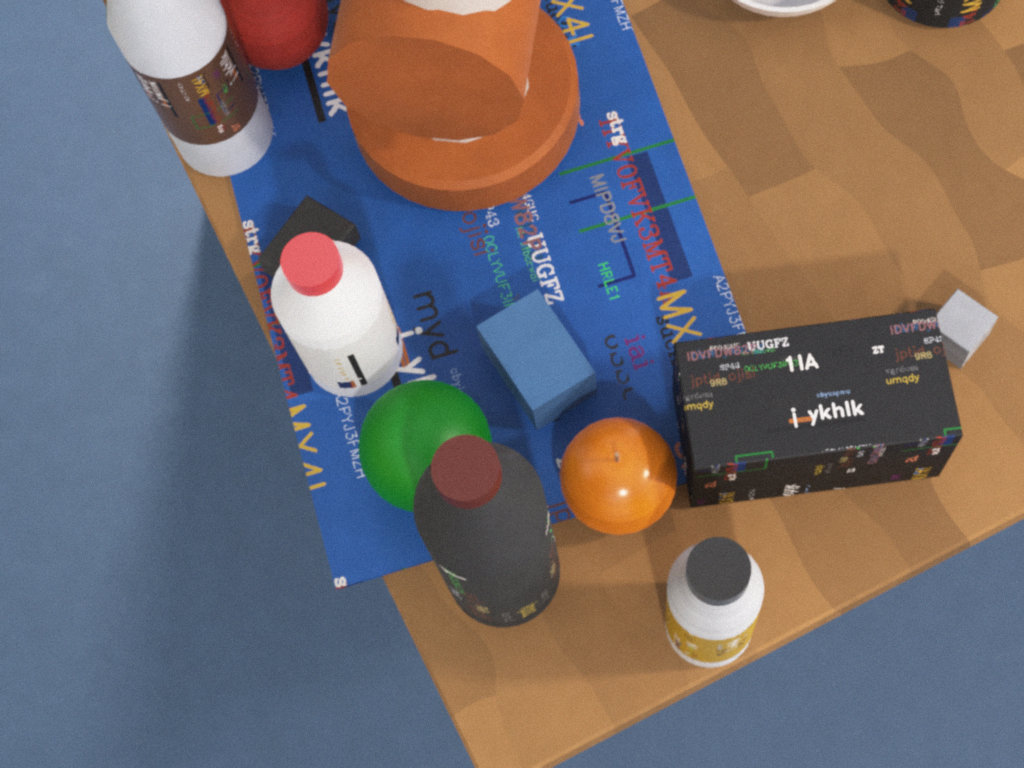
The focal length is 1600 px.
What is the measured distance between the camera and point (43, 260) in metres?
1.743

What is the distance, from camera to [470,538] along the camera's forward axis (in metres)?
0.721

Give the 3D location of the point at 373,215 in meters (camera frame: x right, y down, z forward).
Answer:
(-0.083, -0.101, 0.956)

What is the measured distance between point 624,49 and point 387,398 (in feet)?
0.933

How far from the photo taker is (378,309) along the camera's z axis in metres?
0.848

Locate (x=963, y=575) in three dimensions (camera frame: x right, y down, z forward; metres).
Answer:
(0.437, 0.185, 1.546)

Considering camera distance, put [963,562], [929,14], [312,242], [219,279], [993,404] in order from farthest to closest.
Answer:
[219,279] > [963,562] > [929,14] > [993,404] > [312,242]

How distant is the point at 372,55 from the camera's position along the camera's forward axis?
0.815 metres

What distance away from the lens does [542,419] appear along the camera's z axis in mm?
890

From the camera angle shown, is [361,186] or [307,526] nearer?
[361,186]

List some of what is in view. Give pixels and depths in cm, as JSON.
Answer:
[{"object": "box", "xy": [814, 408], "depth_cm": 81.5}, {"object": "ball", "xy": [413, 435], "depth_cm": 83.0}]

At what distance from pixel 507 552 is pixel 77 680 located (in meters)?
0.975

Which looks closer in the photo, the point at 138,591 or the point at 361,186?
the point at 361,186

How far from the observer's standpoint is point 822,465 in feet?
2.717

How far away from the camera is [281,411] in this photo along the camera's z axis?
1660 mm

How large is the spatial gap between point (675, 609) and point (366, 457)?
0.613 feet

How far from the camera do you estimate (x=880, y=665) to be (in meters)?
1.523

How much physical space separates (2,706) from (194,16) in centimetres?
96.1
